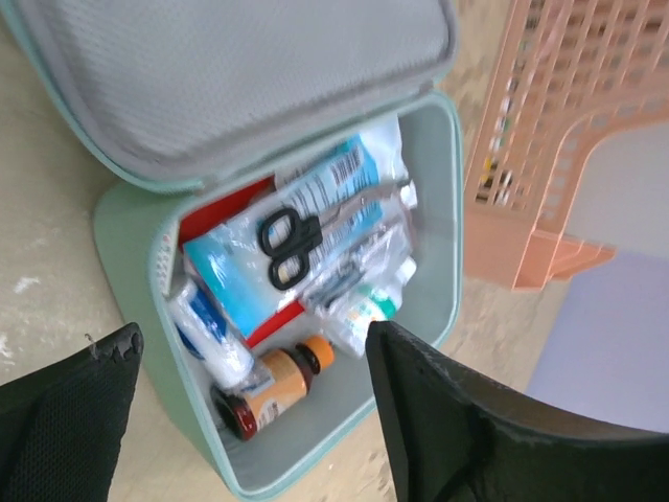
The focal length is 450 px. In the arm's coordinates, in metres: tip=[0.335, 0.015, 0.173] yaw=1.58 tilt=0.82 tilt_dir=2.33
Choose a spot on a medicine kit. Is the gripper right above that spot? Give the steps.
Medicine kit: pixel (256, 109)
Going straight down, the gripper lands at: (160, 265)
Gap right in the picture: about 0.047 m
Gap up in the picture: about 0.071 m
Picture right, in the arm's axes = (cos(yaw), sin(yaw)) = (cos(1.58), sin(1.58)) = (-0.009, 1.000)
Picture up, in the arm's axes = (-sin(yaw), cos(yaw)) = (-1.000, -0.009)
Move = gap right * picture right + gap up * picture up = 0.047 * (-0.009, 1.000) + 0.071 * (-1.000, -0.009) = (-0.071, 0.046) m
Goal = tip + move = (0.335, 0.015) + (-0.071, 0.046) = (0.264, 0.061) m
Distance to move = sqrt((-0.071)^2 + 0.046^2) = 0.085 m
Lined up (within 0.02 m)? 0.085 >= 0.02, so no
